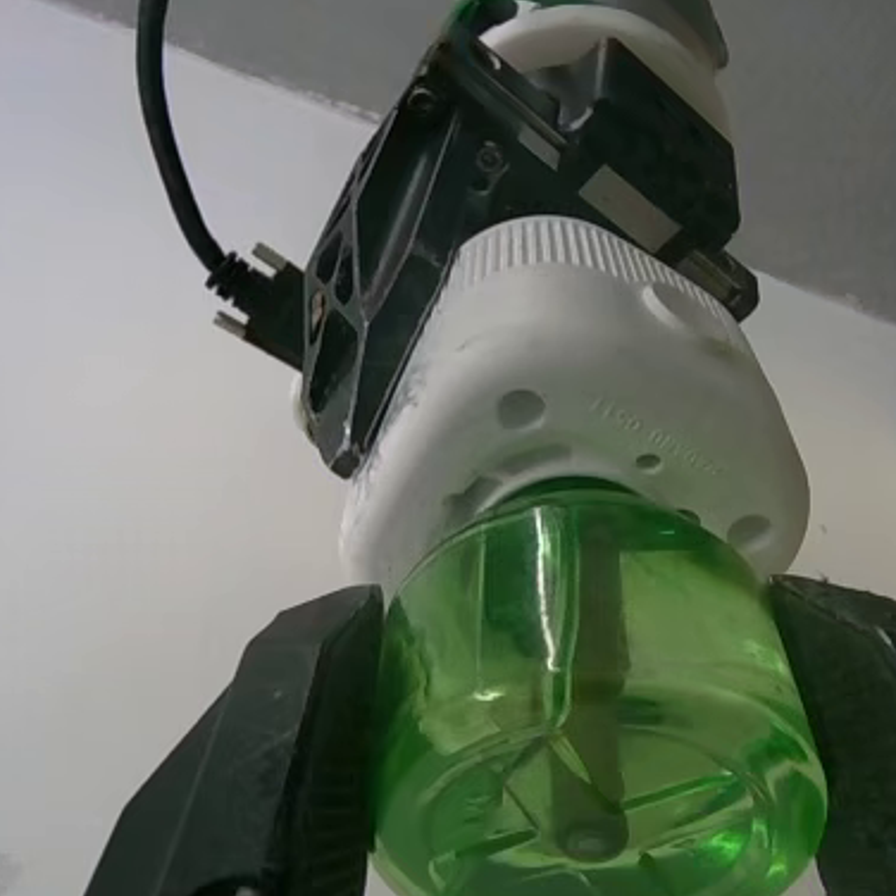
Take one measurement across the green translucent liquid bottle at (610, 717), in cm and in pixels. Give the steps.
True size ≈ 3.6 cm
Opposite edges: (382, 717), (801, 717)
Size in pixels = 801 - 382 = 419 px
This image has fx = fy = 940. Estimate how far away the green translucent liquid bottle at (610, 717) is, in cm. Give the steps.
Distance = focal length * true size / size in pixels = 940 * 3.6 / 419 = 8.1 cm
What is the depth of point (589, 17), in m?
0.163
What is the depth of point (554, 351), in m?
0.100
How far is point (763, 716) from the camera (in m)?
0.076
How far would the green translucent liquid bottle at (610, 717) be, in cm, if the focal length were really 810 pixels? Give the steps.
Distance = focal length * true size / size in pixels = 810 * 3.6 / 419 = 7.0 cm
